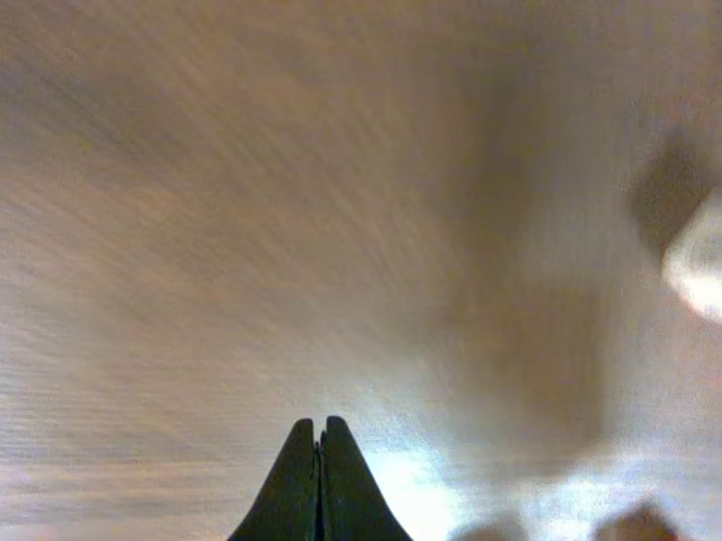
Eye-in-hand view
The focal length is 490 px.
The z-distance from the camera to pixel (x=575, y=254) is 17 cm.
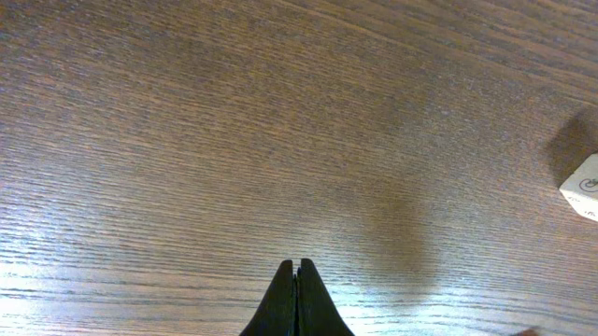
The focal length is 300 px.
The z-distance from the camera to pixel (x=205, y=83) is 14 cm.
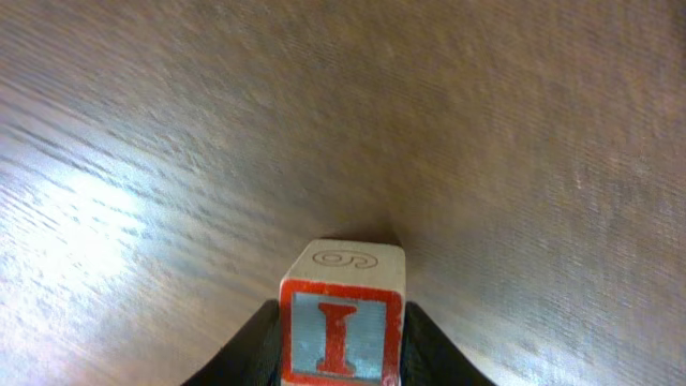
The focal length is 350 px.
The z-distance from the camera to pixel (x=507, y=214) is 10 cm.
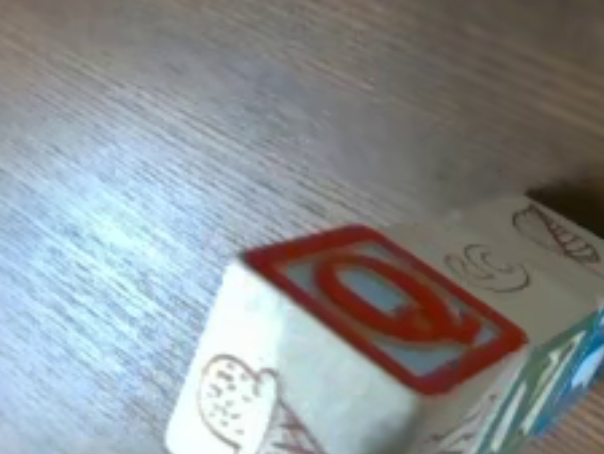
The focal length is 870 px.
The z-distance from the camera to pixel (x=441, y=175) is 19 cm.
